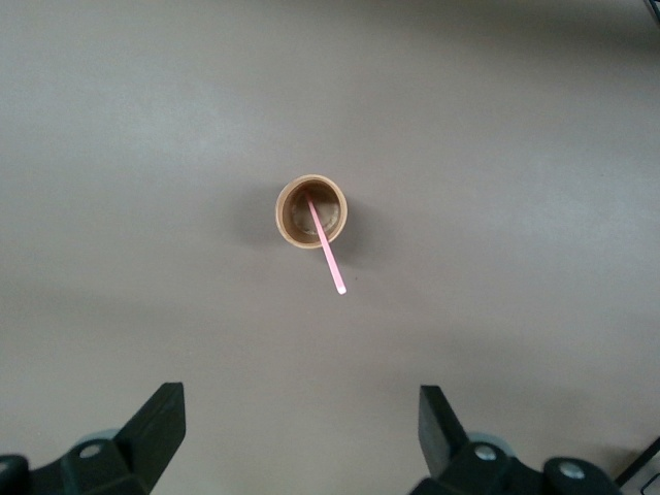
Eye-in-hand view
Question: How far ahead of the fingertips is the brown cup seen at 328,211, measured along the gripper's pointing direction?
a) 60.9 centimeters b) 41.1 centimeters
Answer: b

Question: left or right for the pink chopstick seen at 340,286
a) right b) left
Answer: a

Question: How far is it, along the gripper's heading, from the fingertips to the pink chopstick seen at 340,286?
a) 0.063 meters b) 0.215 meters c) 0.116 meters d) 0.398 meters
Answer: b

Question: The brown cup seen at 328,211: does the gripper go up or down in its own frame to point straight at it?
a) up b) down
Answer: a

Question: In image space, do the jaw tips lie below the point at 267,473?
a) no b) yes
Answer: a

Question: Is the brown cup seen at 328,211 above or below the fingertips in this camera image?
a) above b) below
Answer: a

